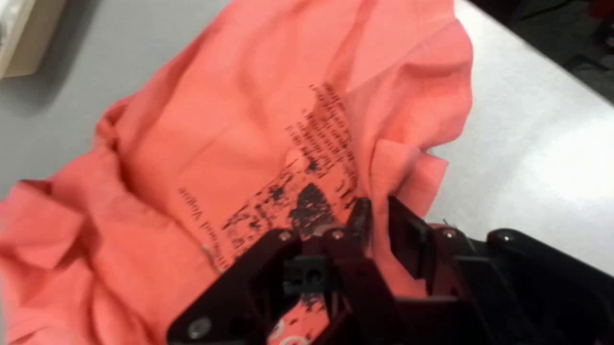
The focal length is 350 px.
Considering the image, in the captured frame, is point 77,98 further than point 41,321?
Yes

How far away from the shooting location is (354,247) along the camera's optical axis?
0.116 m

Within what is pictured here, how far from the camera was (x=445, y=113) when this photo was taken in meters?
0.183

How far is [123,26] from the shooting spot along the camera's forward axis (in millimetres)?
332

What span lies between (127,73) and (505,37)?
316 mm

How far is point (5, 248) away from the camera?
12.11 inches

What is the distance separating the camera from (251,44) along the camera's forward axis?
25.2cm

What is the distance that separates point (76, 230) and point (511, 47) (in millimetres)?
368

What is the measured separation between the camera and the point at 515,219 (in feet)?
0.773

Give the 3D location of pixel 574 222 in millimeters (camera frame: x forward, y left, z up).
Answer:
(227, -171, -32)

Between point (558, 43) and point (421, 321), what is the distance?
0.252 m

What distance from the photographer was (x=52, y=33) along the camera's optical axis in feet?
1.167

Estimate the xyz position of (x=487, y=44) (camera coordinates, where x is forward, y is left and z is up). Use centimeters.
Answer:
(24.7, -12.5, 9.0)

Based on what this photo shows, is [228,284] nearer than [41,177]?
Yes

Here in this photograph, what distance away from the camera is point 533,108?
0.772 feet

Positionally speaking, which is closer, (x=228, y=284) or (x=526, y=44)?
(x=228, y=284)

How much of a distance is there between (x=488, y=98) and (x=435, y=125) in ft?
0.291

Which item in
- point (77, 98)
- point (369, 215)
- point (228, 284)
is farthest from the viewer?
point (77, 98)

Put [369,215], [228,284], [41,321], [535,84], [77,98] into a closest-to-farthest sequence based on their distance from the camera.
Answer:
[228,284], [369,215], [535,84], [41,321], [77,98]

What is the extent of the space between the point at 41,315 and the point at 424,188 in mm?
325

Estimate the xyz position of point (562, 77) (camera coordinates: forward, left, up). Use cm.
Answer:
(23.2, -16.8, 6.3)

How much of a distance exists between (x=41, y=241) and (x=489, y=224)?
358mm

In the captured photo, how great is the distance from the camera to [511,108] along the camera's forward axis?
0.239 meters
